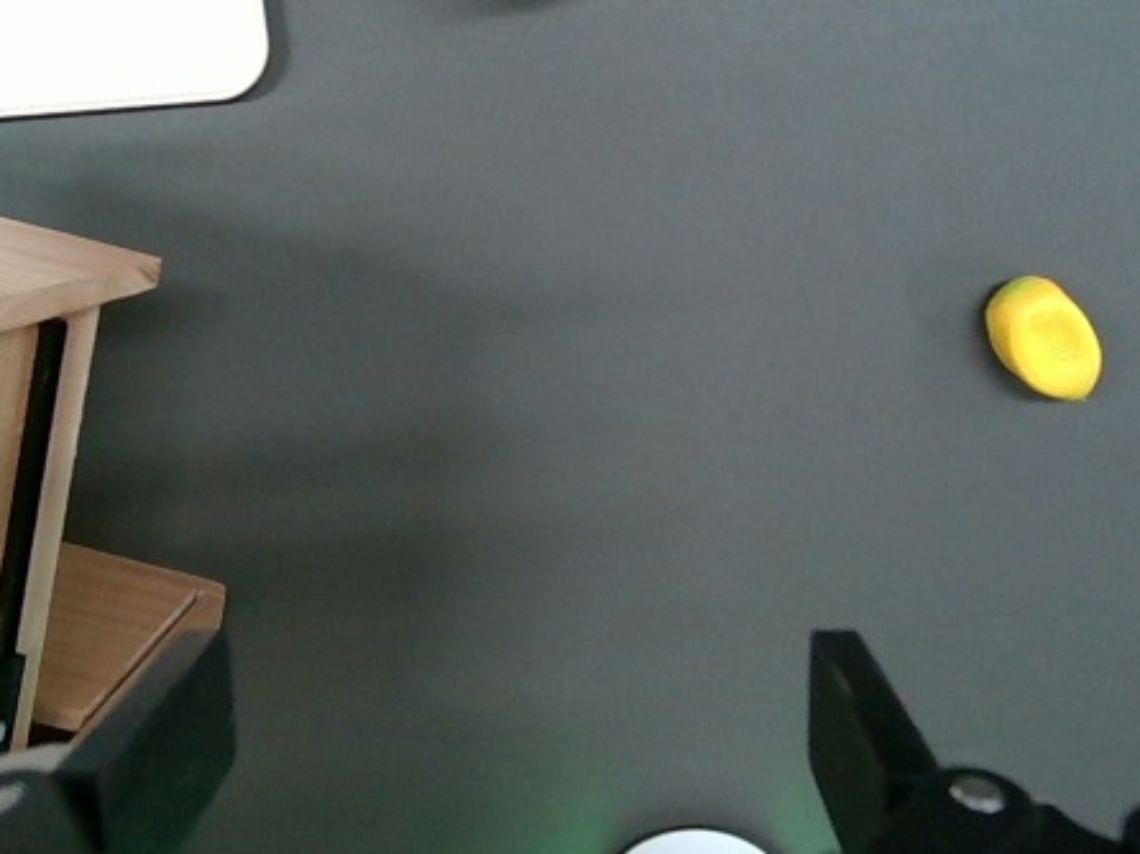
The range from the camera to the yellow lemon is 0.592 meters.
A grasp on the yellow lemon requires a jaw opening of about 0.054 meters.
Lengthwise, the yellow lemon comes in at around 0.080 meters.
